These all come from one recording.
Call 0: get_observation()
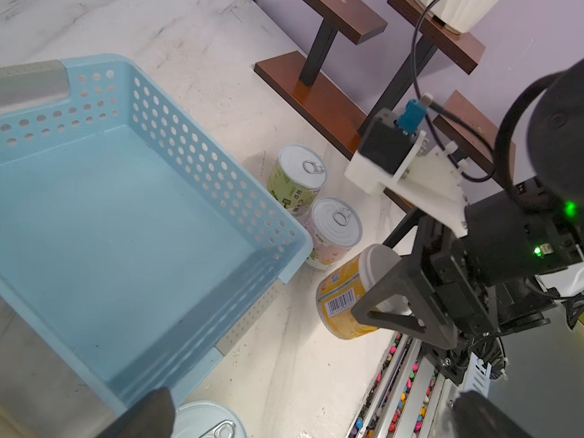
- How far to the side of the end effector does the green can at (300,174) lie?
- Left: 23 millimetres.
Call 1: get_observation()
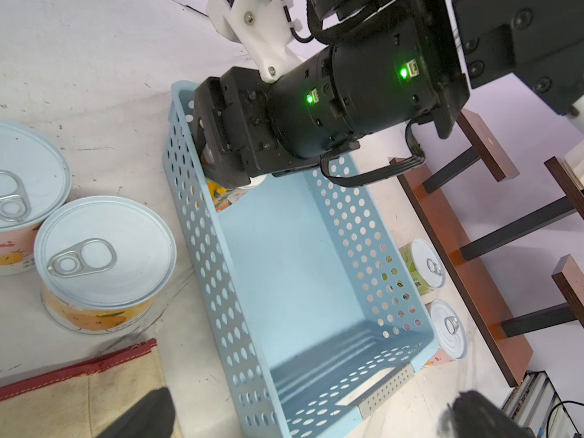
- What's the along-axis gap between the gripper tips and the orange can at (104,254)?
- 102 millimetres.
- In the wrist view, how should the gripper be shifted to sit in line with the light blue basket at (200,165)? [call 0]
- Left: 139 millimetres; up: 6 millimetres.
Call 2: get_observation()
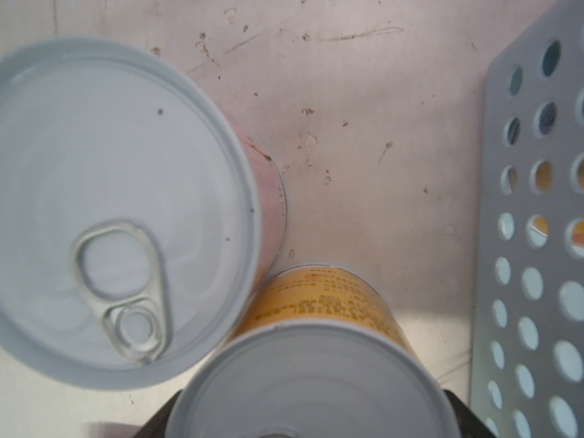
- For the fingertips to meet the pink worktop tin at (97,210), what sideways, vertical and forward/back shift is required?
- Left: 51 millimetres; up: 64 millimetres; forward: 1 millimetre.
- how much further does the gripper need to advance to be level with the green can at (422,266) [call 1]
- 296 millimetres.
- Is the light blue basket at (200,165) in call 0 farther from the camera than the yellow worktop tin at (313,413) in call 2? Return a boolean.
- True
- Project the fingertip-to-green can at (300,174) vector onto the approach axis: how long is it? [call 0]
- 331 millimetres.
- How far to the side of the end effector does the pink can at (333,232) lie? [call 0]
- Right: 21 millimetres.
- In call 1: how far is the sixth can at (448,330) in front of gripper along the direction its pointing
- 233 millimetres.
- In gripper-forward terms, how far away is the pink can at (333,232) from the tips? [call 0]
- 274 millimetres.
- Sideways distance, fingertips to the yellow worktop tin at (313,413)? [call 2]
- Left: 1 millimetre.
